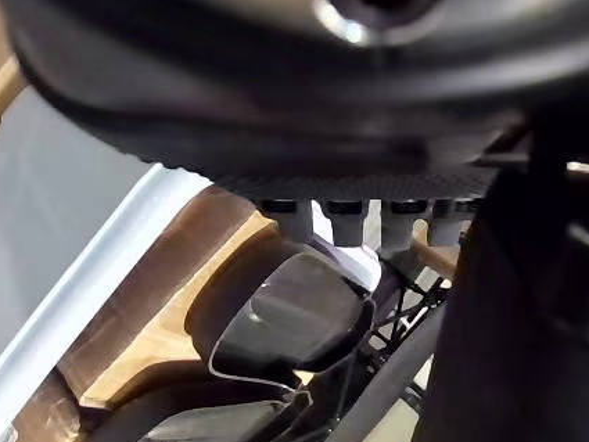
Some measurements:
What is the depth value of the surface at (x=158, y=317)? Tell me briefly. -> About 0.366 m.
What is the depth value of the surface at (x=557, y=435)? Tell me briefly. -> About 0.040 m.
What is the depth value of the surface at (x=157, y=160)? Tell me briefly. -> About 0.069 m.
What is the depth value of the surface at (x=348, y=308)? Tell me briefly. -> About 0.519 m.
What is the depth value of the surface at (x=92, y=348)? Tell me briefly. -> About 0.371 m.
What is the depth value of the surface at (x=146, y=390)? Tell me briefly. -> About 0.390 m.
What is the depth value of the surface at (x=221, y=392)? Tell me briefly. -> Its depth is about 0.404 m.
